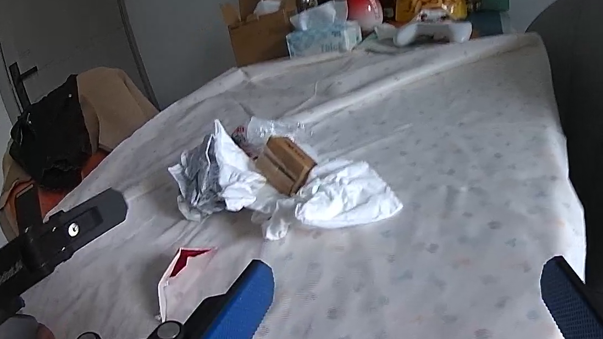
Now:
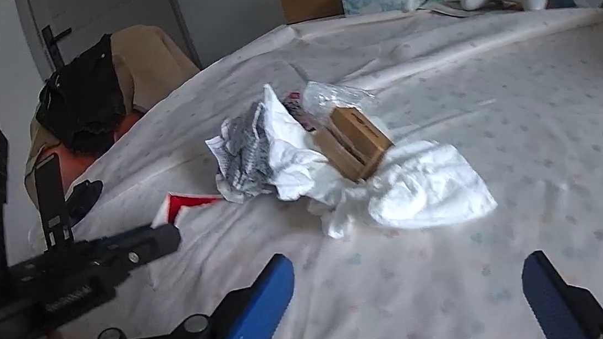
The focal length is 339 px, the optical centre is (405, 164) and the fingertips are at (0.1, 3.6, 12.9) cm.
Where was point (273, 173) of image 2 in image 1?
[222, 189]
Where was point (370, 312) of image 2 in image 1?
[299, 295]
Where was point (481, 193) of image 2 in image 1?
[389, 199]
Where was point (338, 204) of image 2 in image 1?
[273, 212]
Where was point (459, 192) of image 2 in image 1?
[370, 198]
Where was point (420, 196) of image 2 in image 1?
[337, 202]
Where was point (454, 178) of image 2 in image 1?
[366, 187]
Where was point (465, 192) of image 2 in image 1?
[375, 198]
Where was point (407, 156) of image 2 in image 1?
[327, 172]
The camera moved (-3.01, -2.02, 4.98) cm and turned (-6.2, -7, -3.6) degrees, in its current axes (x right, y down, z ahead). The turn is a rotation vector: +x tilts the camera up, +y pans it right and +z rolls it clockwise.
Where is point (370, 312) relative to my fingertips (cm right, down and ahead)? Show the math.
In image 1: (299, 295)
Lens distortion: large, but it has little effect on this depth
With the camera's turn undone = (299, 295) rotated by (6.2, 7, 3.6) degrees = (339, 246)
Disparity in y = 246 - 312 = -66 px
Pixels from centre = 246 - 164 = 82 px
Depth = (focal length * move down - pixels from centre * move ahead) / disparity = (339 * (-2.02) - 82 * 4.98) / (-66) = (-684.78 - 408.36) / (-66) = -1093.14 / (-66) = 16.6 cm
Right of the camera ≈ -1.9 cm
Down from the camera ≈ 7.8 cm
From the fingertips = (right, down, depth) - fingertips = (-1.9, 7.8, 16.6) - (0.1, 3.6, 12.9) = (-2.0, 4.2, 3.7) cm
Between the fingers? no
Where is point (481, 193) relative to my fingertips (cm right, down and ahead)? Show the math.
In image 1: (389, 199)
Lens distortion: small
With the camera's turn undone = (389, 199) rotated by (6.2, 7, 3.6) degrees = (429, 162)
Disparity in x = 429 - 481 = -52 px
Pixels from centre = 429 - 405 = 24 px
Depth = (focal length * move right - pixels from centre * move ahead) / disparity = (339 * (-3.01) - 24 * 4.98) / (-52) = (-1020.39 - 119.52) / (-52) = -1139.91 / (-52) = 21.9 cm
Right of the camera ≈ 5.0 cm
Down from the camera ≈ 2.0 cm
From the fingertips = (right, down, depth) - fingertips = (5.0, 2.0, 21.9) - (0.1, 3.6, 12.9) = (4.9, -1.6, 9.0) cm
Between the fingers? no
